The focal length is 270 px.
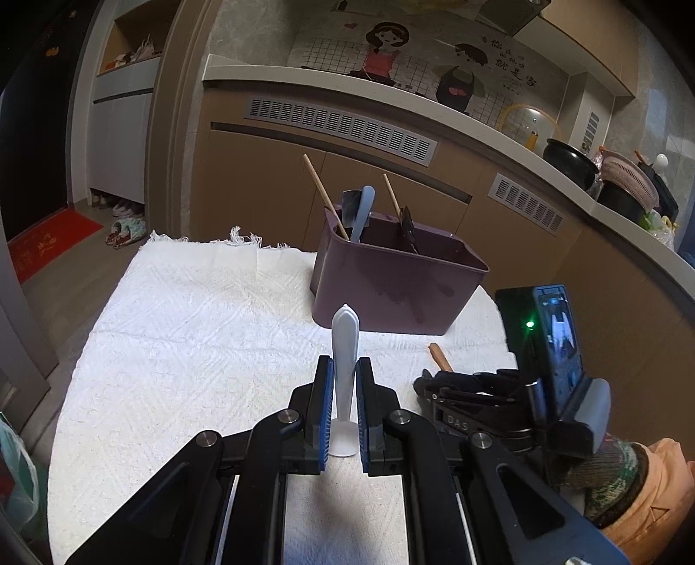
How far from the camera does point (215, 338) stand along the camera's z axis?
229mm

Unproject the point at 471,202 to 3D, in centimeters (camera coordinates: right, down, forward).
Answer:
(36.6, -27.3, 68.8)

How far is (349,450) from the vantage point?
0.570ft

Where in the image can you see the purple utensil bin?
(391, 283)

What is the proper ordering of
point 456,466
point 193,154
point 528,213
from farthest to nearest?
point 193,154 > point 528,213 > point 456,466

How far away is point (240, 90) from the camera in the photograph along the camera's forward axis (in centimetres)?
62.3

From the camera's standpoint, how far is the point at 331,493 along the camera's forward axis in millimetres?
152

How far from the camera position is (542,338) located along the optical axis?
11.9 cm

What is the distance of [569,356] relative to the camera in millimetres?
118

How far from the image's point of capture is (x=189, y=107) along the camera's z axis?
61.5 centimetres

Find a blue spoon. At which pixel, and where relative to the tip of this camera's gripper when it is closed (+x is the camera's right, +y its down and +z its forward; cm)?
[362,208], offset (1.8, -12.8, 14.5)

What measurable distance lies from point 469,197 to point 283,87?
647mm

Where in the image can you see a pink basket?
(629, 178)

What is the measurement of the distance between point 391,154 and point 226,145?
1.796 ft

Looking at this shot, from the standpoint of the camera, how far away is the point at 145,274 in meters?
0.259

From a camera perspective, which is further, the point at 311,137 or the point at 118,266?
the point at 118,266

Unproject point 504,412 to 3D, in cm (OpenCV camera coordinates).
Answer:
(10.1, 7.4, 13.7)

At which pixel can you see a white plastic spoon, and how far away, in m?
(345, 347), 0.116 m

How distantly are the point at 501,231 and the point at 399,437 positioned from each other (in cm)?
82.1

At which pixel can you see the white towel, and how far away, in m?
(195, 326), 0.231 m

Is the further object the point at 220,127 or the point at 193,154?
the point at 193,154

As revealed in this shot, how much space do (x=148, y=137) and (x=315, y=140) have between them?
2.042 ft
